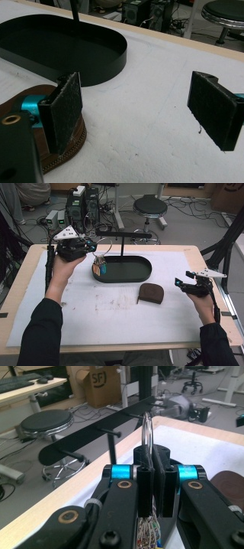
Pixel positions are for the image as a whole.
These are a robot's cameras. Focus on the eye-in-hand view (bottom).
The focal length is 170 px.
Operator: which one is more distant the surface at 232,390 or the surface at 42,497
Robot: the surface at 232,390
Operator: By how much does the camera's distance to the surface at 115,390 exceed its distance to the surface at 6,442 in feet?
Robot: roughly 2.1 ft
Operator: depth of the surface at 93,390
Answer in feet.
Robot: roughly 7.9 ft
Operator: In this picture, how far from the camera is the surface at 229,428 in feet?
Robot: roughly 6.0 ft
Operator: From the camera, how far is the surface at 105,480 in feet?
Robot: roughly 0.3 ft
Operator: Using depth, how far is the surface at 232,390 from the surface at 105,480 in feet?
Robot: roughly 9.3 ft
